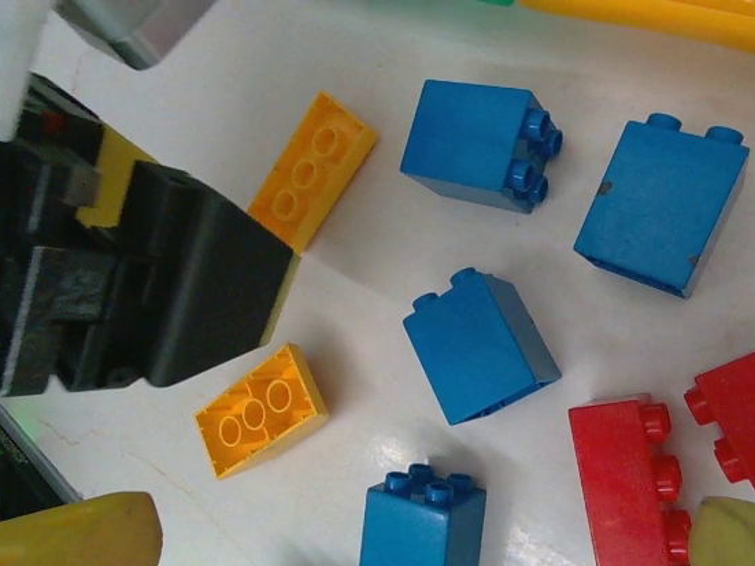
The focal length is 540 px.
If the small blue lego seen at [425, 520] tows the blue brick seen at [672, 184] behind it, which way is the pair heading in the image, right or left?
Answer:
Left.
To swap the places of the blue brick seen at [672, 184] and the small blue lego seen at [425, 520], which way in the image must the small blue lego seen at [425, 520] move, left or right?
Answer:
Right.
